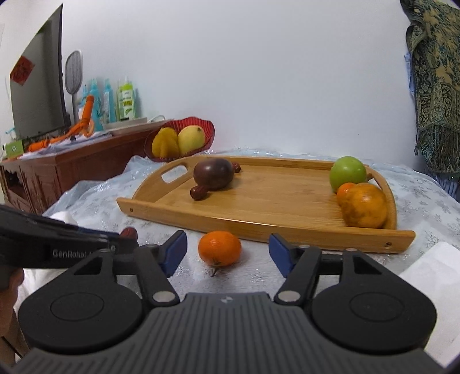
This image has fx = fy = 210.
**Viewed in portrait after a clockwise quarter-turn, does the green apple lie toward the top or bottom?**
Bottom

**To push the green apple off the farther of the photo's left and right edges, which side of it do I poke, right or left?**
Right

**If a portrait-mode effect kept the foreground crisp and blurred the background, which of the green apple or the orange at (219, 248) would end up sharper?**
The orange

